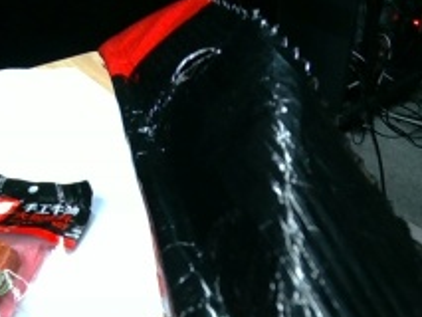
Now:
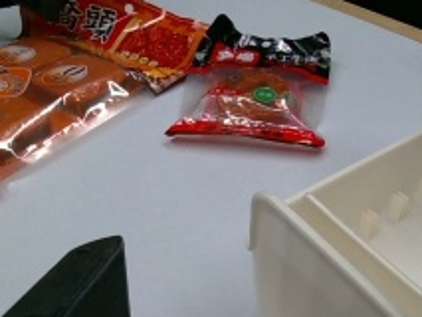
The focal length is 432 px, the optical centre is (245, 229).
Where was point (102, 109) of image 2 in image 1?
out of view
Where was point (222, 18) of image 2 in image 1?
out of view
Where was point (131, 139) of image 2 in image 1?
out of view
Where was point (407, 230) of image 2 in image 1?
out of view
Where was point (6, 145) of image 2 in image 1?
out of view
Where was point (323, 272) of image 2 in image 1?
out of view
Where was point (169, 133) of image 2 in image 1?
out of view
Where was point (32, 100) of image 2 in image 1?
out of view
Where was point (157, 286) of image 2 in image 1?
out of view
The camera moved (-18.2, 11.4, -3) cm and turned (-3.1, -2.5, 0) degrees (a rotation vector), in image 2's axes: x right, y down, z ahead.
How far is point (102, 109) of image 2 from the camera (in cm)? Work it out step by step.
Same point in image 1: out of view, so can't triangulate
Estimated depth ~ 33.0 cm
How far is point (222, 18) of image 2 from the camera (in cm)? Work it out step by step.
Same point in image 1: out of view, so can't triangulate
Estimated depth ~ 37.6 cm
